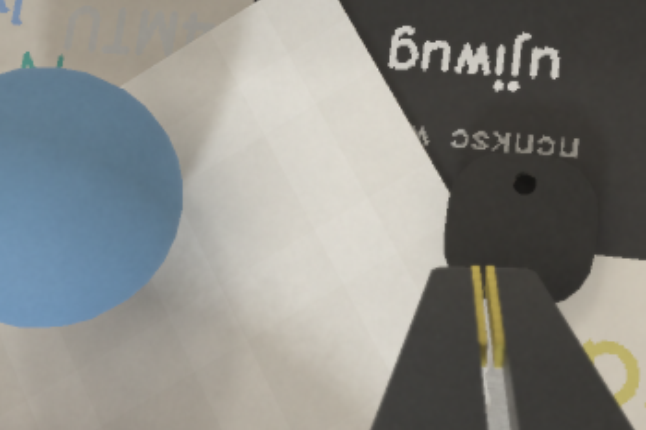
For the tool tip to get to the ball @ column 41, row 198, move it 63 mm to the left, 10 mm up and 5 mm forward.
The lateral shift required before the jaws line up with the key @ column 521, row 237 is 8 mm to the right.
The approach depth from the fingertips to the key @ column 521, row 237 is about 23 mm.
